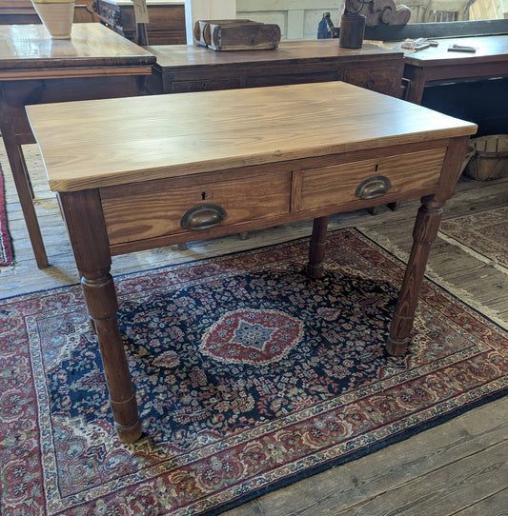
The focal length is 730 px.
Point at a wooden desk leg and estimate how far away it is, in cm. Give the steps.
Location: (101, 304)
Endpoints: (78, 191), (132, 441)
Size in the image = sqrt((132 - 78)**2 + (441 - 191)**2) = 256 px
True size ~ 57.4 cm
Depth = focal length * true size / size in the image = 730 * 57.4 / 256 = 163.7 cm
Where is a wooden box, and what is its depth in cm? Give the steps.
Location: (236, 34)
Endpoints: (194, 32), (279, 37)
Size in the image = sqrt((279 - 194)**2 + (37 - 32)**2) = 85 px
True size ~ 32.0 cm
Depth = focal length * true size / size in the image = 730 * 32.0 / 85 = 274.8 cm
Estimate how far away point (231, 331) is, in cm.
226.7
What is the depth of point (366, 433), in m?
1.901
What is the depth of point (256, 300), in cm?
242.7
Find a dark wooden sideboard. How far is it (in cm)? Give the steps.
Location: (275, 68)
Endpoints: (153, 68), (403, 66)
Size in the image = sqrt((403 - 153)**2 + (68 - 66)**2) = 250 px
True size ~ 90.5 cm
Depth = focal length * true size / size in the image = 730 * 90.5 / 250 = 264.3 cm
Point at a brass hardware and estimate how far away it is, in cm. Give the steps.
Location: (203, 217)
Endpoints: (180, 222), (225, 212)
Size in the image = sqrt((225 - 180)**2 + (222 - 212)**2) = 46 px
True size ~ 10.4 cm
Depth = focal length * true size / size in the image = 730 * 10.4 / 46 = 165.0 cm
